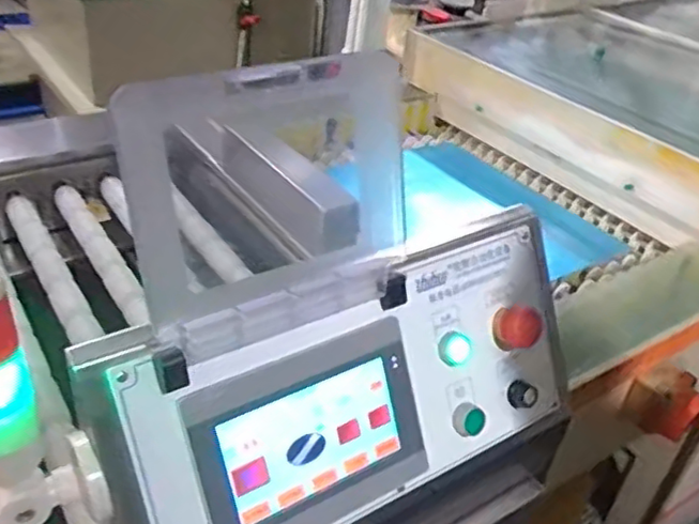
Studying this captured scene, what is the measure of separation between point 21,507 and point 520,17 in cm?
178.3

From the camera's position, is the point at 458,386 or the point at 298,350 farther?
the point at 458,386

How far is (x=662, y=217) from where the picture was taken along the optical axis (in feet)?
4.130

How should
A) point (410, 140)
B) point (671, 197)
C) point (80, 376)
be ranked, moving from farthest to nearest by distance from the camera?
point (410, 140) > point (671, 197) > point (80, 376)

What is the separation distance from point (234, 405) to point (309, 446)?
0.078 metres

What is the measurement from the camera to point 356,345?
0.567 metres

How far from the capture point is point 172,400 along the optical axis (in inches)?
19.18

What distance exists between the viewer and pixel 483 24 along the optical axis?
177.9 cm

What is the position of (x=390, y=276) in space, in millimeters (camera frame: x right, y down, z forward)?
(34, 12, 572)

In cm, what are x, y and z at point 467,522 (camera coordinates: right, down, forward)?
(12.2, 27.1, 71.0)

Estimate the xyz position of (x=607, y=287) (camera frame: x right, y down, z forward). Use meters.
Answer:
(0.404, 0.040, 1.074)

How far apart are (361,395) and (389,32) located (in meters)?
1.353

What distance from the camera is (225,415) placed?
0.508 m

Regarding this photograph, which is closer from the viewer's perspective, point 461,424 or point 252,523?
point 252,523

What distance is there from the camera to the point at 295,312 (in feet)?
1.735

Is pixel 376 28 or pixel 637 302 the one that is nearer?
pixel 637 302

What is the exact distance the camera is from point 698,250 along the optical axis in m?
1.162

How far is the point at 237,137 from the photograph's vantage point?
1.206m

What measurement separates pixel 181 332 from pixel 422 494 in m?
0.292

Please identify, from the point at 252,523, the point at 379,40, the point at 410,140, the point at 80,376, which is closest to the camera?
the point at 80,376

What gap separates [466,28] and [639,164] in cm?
71.0

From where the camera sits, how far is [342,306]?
0.552 meters

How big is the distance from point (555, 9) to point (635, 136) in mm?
874
